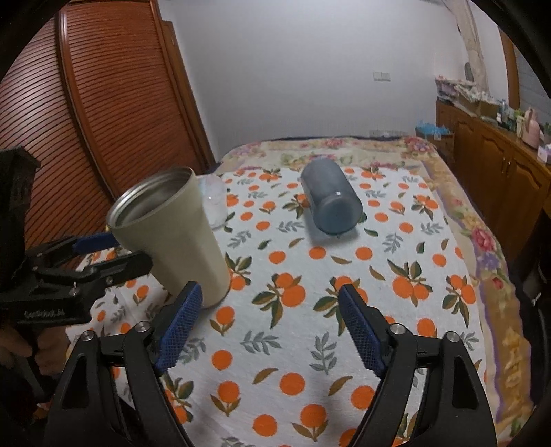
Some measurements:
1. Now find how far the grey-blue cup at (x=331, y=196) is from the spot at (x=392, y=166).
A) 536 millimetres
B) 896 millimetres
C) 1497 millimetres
B
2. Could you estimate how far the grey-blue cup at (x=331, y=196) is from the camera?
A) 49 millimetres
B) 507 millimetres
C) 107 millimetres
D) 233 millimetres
D
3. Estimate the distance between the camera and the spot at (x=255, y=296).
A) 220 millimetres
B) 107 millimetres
A
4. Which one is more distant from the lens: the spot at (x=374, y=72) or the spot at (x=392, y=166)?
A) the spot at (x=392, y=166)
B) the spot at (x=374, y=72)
B
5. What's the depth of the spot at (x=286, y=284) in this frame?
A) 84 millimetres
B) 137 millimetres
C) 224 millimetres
C
